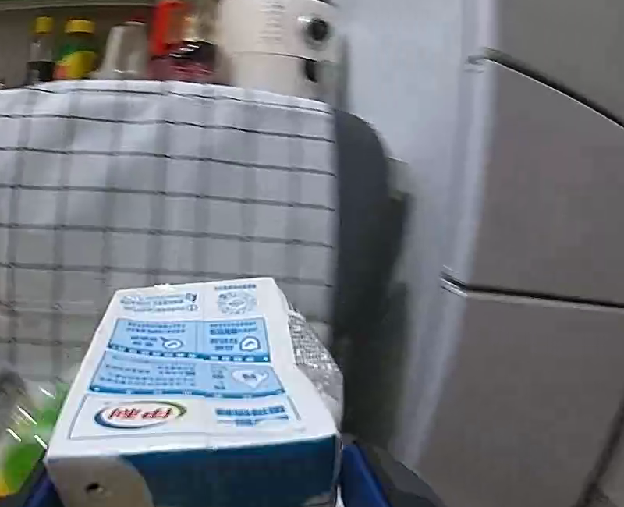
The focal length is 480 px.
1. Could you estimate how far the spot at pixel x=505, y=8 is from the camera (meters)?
0.47 m.
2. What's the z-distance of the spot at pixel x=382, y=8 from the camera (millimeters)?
700 mm.
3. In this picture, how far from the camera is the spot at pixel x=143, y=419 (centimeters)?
10 cm.
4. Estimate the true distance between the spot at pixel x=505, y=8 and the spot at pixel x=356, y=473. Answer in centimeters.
55 cm.
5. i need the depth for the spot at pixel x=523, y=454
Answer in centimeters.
64 cm.
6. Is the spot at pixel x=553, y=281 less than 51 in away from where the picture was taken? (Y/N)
Y.
